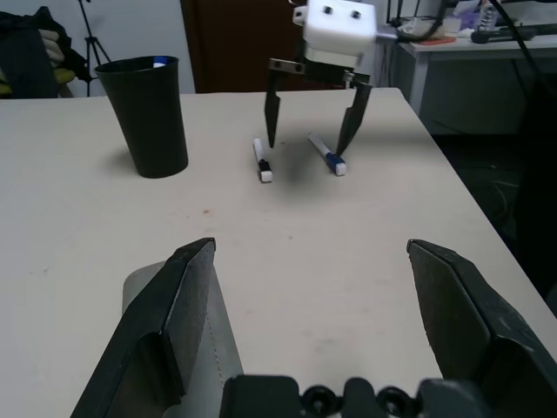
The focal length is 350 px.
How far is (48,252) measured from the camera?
28.3 cm

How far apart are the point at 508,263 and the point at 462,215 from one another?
0.203ft

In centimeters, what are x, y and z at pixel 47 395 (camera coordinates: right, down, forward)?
(-12.4, 9.8, 18.2)

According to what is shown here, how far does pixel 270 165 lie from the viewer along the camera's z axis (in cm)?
39.5

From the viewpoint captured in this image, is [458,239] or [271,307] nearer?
[271,307]

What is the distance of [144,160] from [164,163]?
0.072 ft

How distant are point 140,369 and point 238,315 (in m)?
0.152

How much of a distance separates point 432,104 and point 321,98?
1.491m

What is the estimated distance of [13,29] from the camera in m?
1.245

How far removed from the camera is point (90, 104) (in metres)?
0.652

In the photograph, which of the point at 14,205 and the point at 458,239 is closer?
the point at 458,239

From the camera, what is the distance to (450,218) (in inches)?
11.45

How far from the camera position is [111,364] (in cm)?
6.7

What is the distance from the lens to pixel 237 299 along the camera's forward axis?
0.232m

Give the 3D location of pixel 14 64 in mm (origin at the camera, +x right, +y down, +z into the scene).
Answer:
(-957, -539, 1219)

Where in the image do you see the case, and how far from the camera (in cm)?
[224, 344], 17.7 cm

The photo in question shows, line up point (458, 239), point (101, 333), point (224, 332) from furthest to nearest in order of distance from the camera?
point (458, 239) → point (101, 333) → point (224, 332)

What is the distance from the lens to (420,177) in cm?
35.1
